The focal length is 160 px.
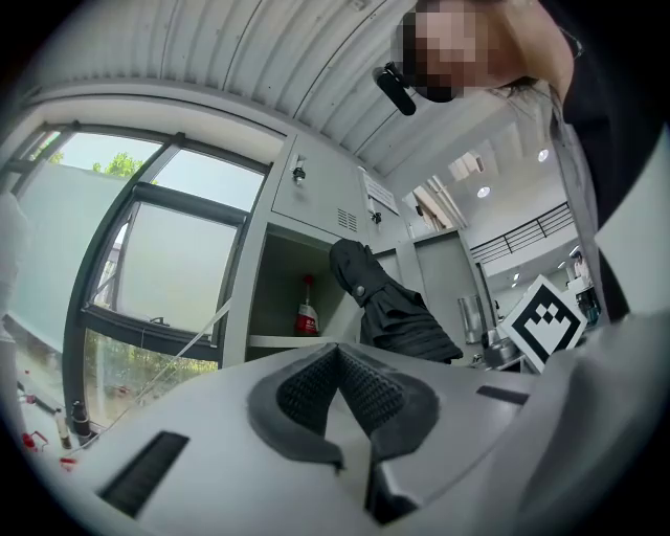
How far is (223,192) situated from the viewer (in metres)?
1.009

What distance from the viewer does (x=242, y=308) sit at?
0.212 m

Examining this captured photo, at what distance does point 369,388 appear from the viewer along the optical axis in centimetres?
7.3

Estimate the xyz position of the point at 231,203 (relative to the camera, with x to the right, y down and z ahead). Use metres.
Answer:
(-0.789, -0.490, 1.027)

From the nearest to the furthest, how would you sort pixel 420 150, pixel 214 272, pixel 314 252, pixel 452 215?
pixel 314 252, pixel 214 272, pixel 420 150, pixel 452 215

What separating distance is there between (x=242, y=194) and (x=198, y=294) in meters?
0.843

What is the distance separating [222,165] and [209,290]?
1103mm

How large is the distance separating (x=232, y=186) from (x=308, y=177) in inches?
42.87

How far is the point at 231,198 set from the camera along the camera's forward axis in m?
1.038

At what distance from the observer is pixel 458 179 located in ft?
12.992

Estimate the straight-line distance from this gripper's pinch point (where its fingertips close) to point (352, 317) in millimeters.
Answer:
313

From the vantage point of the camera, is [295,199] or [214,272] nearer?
[295,199]

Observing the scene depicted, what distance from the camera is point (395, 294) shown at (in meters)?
0.186

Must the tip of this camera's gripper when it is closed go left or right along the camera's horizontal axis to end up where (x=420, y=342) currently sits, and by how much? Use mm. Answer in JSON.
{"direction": "right", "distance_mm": 81}

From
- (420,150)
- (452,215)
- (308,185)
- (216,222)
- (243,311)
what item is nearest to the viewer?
(243,311)

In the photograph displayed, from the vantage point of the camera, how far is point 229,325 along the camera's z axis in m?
0.192

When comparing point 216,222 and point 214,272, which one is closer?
point 214,272

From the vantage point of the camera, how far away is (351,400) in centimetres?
8.5

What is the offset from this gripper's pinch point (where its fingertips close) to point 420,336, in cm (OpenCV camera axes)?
(8.1, 1.9, 3.7)

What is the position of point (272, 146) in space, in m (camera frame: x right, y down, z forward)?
(-0.537, -1.042, 1.098)

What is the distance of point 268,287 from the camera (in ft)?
1.934

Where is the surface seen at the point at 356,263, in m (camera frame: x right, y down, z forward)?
(0.033, -0.007, 0.247)

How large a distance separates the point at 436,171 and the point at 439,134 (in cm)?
39.1

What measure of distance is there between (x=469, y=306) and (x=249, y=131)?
1674mm

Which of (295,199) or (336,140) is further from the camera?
(336,140)

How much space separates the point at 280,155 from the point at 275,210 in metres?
0.213

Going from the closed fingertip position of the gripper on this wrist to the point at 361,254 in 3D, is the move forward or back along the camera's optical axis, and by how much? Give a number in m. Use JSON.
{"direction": "forward", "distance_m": 0.145}
